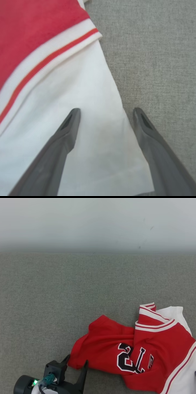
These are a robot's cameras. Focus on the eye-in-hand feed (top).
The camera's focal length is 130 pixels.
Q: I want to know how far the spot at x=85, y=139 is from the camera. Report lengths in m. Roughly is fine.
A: About 0.10 metres.
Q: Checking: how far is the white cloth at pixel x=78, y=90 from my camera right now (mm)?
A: It's 102 millimetres away.
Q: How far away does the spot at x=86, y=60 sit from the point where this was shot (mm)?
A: 104 millimetres from the camera.
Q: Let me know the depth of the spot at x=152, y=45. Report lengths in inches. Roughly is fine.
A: Looks like 4 inches.
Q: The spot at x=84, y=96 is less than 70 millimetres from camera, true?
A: no
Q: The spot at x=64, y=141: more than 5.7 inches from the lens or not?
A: no
